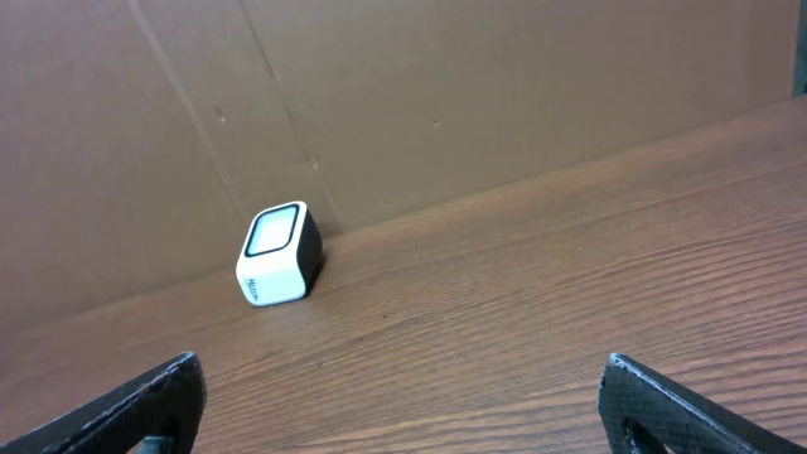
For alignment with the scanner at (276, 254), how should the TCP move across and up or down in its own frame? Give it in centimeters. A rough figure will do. left: 16 centimeters and down: 17 centimeters
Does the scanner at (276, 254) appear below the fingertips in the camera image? no
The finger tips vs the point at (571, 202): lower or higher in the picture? lower
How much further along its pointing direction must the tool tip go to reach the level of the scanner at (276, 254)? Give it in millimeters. 375 millimeters
